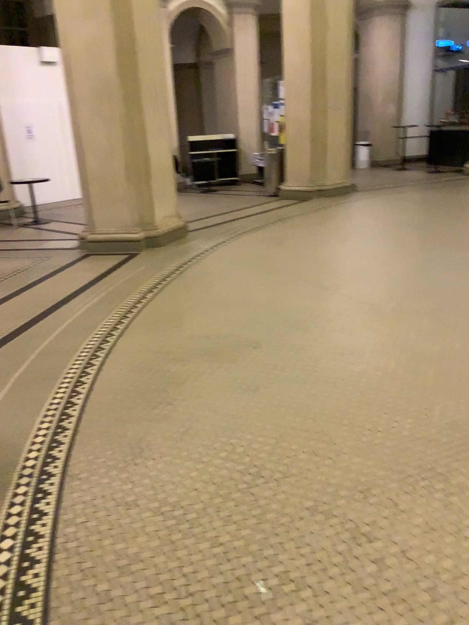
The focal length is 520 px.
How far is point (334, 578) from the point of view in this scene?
1.64 m

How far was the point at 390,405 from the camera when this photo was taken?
2613 mm

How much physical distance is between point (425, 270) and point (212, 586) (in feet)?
12.7

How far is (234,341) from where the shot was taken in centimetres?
349

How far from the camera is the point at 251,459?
2.26 metres

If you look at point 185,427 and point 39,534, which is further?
point 185,427

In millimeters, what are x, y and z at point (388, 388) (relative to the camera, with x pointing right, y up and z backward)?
(831, -443, -2781)

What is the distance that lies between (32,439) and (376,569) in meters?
1.66

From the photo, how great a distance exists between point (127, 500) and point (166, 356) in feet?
4.46

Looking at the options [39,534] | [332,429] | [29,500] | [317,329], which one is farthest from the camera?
[317,329]

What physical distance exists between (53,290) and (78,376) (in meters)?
1.92

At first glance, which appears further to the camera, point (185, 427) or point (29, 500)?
point (185, 427)

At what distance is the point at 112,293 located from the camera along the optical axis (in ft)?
15.3

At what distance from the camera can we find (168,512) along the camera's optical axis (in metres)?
1.96

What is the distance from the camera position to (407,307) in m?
3.94

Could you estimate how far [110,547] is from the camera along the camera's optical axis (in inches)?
71.6

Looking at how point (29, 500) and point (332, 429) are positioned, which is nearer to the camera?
point (29, 500)

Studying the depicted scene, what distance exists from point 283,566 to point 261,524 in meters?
0.20

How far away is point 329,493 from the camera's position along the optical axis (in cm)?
202

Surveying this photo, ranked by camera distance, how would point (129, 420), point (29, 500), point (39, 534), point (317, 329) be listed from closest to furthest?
point (39, 534) < point (29, 500) < point (129, 420) < point (317, 329)

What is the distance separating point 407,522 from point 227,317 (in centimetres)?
229

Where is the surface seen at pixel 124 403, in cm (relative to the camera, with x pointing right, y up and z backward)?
(-59, -52, -279)

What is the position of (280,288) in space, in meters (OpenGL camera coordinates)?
(0.42, 0.15, -4.54)
